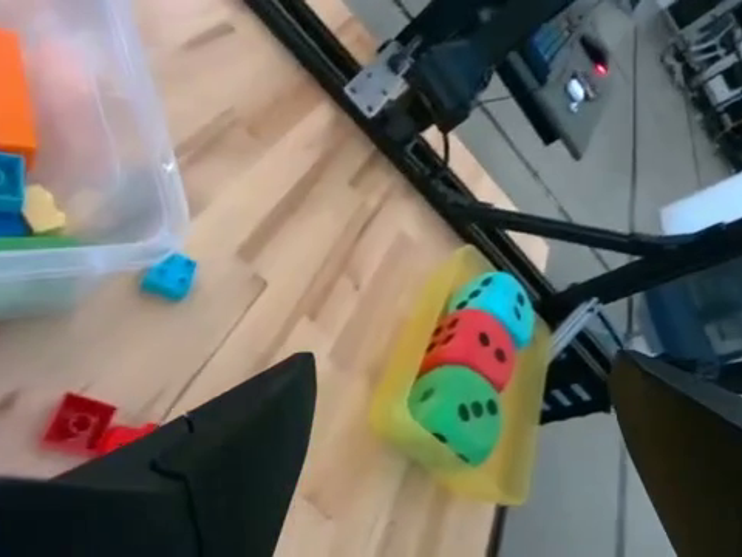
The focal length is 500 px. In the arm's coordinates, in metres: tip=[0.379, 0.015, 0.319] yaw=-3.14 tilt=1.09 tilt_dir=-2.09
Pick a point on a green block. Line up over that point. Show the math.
Green block: pixel (455, 404)
Spot straight below the gripper: (83, 504)
Error right in the image ≈ 0.269 m
Error up in the image ≈ 0.104 m
Image right, in the arm's axes = (cos(yaw), sin(yaw)) = (cos(-3.14), sin(-3.14)) = (-1.000, -0.002)
Image up, in the arm's axes = (-sin(yaw), cos(yaw)) = (0.002, -1.000)
Move = error right × image right + error up × image up = 0.269 × (-1.000, -0.002) + 0.104 × (0.002, -1.000) = (-0.269, -0.105) m
Target = tip + move = (0.379, 0.015) + (-0.269, -0.105) = (0.110, -0.090) m
Distance to move = √((-0.269)² + (-0.105)²) = 0.289 m
Lined up already (within 0.02 m)? 0.289 ≥ 0.02, so no
